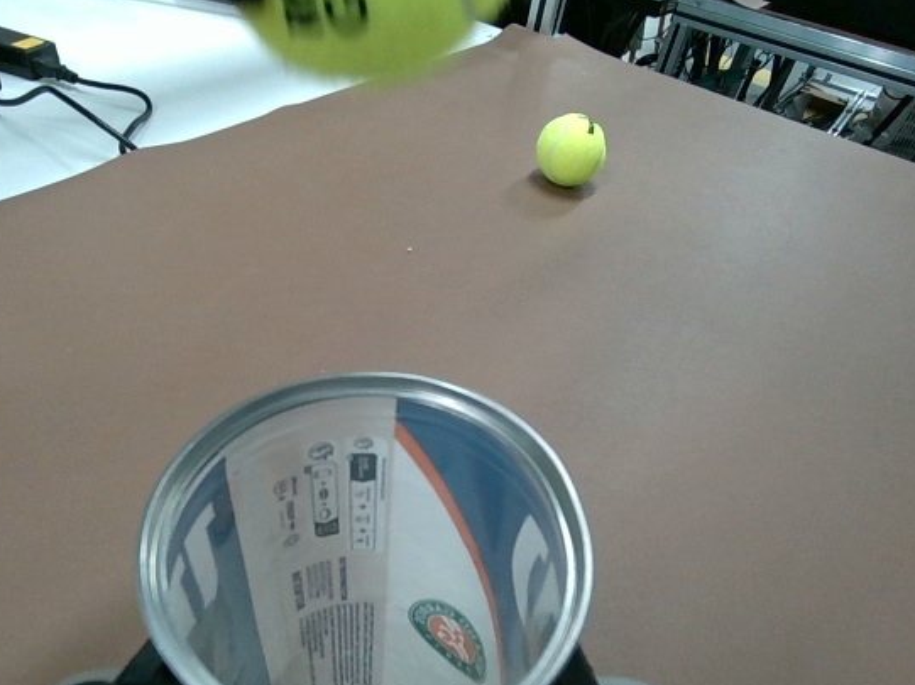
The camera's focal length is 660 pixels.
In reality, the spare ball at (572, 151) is 6.6 cm wide.
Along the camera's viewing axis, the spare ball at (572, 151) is 61.7 cm out.
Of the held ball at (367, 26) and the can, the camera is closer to the can.
